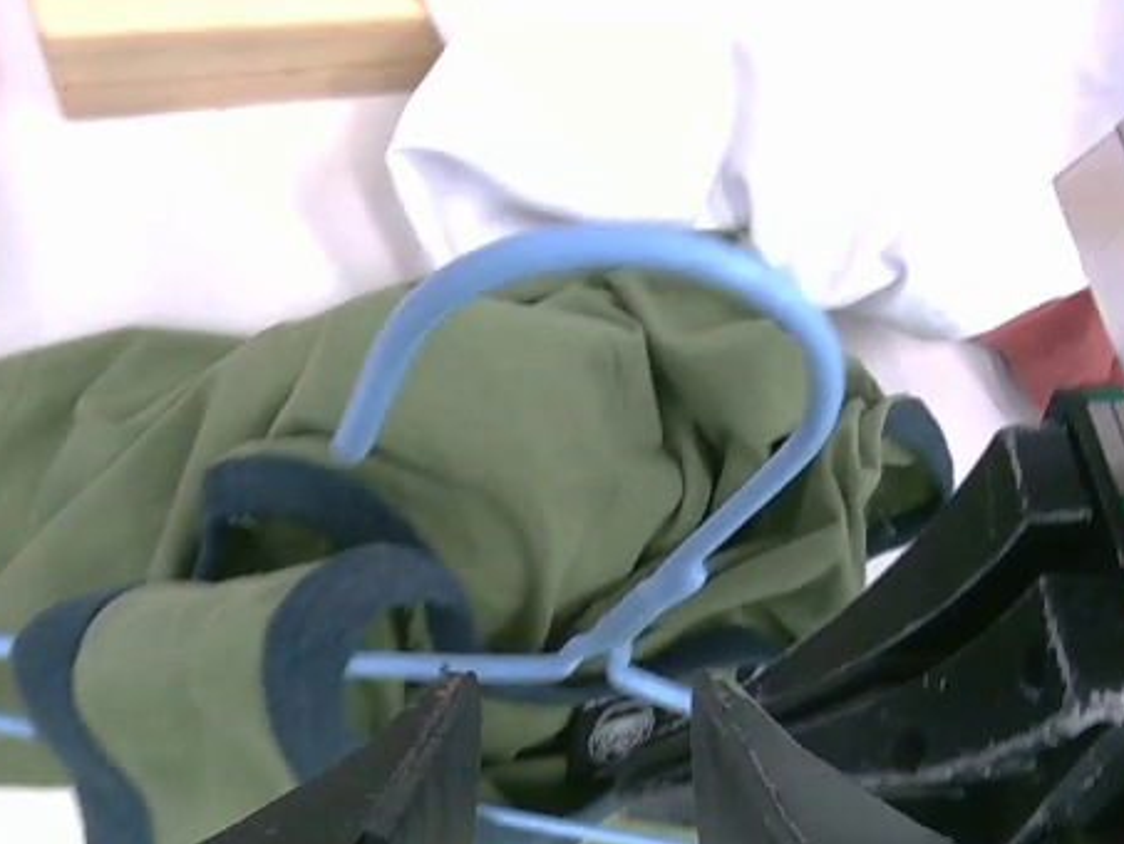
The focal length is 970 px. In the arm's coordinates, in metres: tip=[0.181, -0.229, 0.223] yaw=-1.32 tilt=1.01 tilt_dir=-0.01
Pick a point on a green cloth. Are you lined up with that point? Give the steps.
Green cloth: at (576, 418)
Going straight down, the gripper lands at: (368, 673)
Error right in the image ≈ 0.046 m
Error up in the image ≈ 0.076 m
Image right, in the arm's axes = (cos(yaw), sin(yaw)) = (cos(-1.32), sin(-1.32)) = (0.248, -0.969)
Image up, in the arm's axes = (-sin(yaw), cos(yaw)) = (0.969, 0.248)
Move = error right × image right + error up × image up = 0.046 × (0.248, -0.969) + 0.076 × (0.969, 0.248) = (0.085, -0.026) m
Goal = tip + move = (0.181, -0.229) + (0.085, -0.026) = (0.266, -0.255) m
Length of the move = √(0.085² + (-0.026)²) = 0.089 m
Lined up (within 0.02 m)? 0.089 ≥ 0.02, so no
